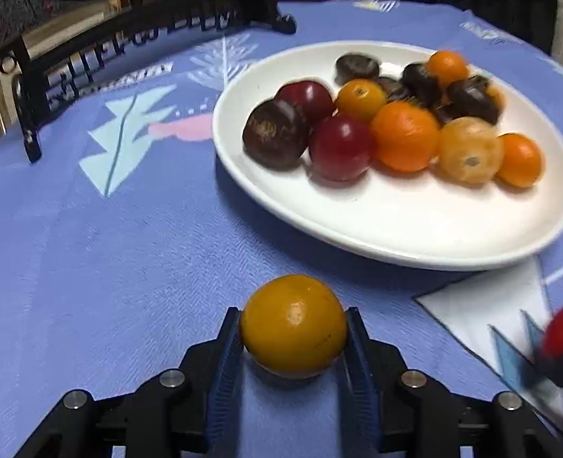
[request] Could you estimate how far the spot at (284,22) is from the camera, in mm?
[reply] 402
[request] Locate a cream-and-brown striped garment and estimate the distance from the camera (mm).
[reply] no cream-and-brown striped garment in view
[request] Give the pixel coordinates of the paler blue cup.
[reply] paler blue cup not visible
[request] Say how far the spot at (82,42) is from the white plate at pixel (402,227). Use mm.
[reply] 407
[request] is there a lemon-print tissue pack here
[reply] no
